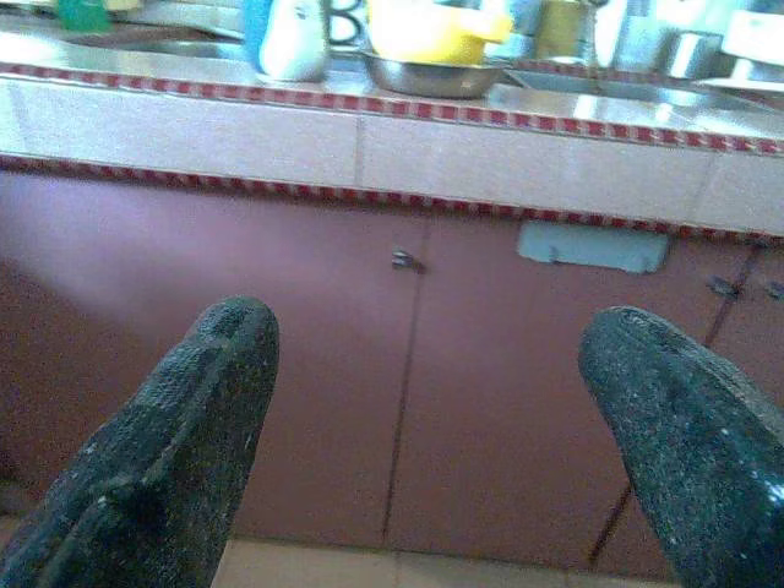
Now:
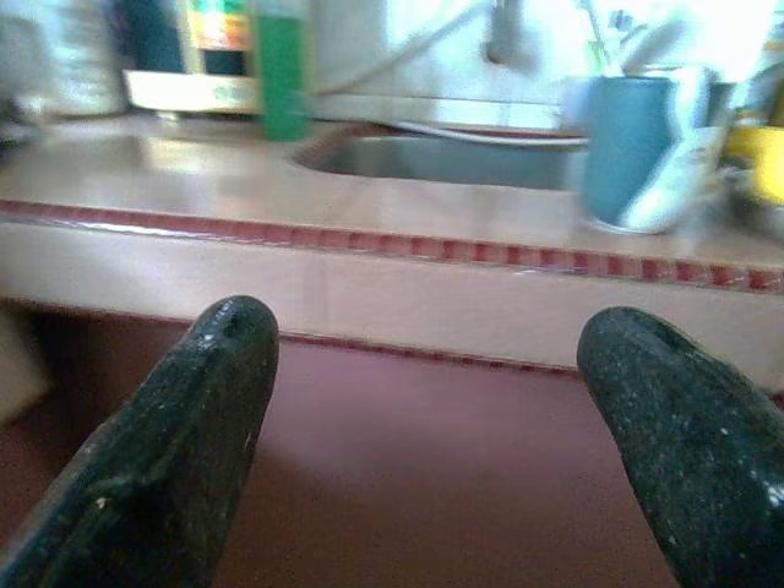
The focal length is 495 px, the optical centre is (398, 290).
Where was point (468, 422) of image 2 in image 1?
[199, 250]
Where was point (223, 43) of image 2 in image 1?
out of view
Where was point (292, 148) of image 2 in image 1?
[80, 34]
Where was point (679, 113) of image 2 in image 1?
out of view
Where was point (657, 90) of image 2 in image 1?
out of view
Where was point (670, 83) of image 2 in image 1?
out of view
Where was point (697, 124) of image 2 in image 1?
out of view
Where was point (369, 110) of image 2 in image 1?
[199, 20]
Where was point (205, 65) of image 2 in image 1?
out of view
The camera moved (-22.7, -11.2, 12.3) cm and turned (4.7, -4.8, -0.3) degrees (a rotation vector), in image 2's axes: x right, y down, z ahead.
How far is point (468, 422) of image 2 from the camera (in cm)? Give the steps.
In image 1: (199, 250)
Lens distortion: small
Corrected for the turn = (199, 250) rotated by (-4.7, 4.8, 0.3) degrees = (246, 290)
Parallax in x = 246 - 468 = -222 px
Pixels from centre = 246 - 398 = -152 px
Depth = (focal length * move right - pixels from centre * move ahead) / parallax = (495 * (-22.7) - (-152) * 12.3) / (-222) = (-11236.5 - (-1869.6)) / (-222) = -9366.9 / (-222) = 42.2 cm
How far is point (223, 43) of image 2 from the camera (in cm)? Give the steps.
In image 1: out of view, so can't triangulate
Depth ≈ 62.4 cm
